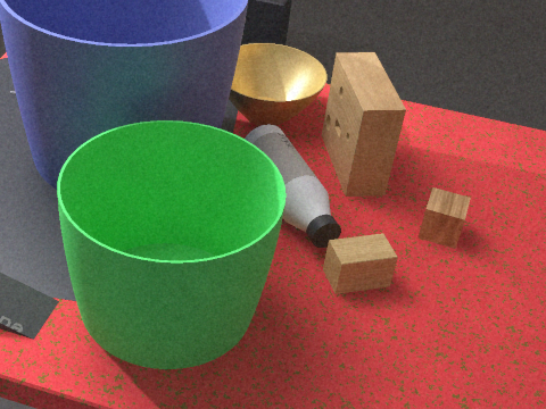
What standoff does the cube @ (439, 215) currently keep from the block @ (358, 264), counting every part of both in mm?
61 mm
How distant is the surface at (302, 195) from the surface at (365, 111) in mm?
102 mm
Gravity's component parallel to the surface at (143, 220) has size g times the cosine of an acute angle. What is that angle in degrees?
9°
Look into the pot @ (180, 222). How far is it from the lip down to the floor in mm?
129 mm
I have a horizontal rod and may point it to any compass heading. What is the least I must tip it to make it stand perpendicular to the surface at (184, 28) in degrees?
7°
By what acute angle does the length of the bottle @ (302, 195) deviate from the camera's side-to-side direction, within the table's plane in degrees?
66°
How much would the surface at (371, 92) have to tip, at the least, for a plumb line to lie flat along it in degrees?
90°
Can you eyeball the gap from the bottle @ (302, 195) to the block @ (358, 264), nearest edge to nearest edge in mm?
18 mm
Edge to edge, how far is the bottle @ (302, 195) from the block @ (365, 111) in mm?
38 mm
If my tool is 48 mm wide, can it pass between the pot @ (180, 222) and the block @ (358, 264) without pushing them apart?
yes
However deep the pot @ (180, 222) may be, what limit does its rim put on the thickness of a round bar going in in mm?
174 mm
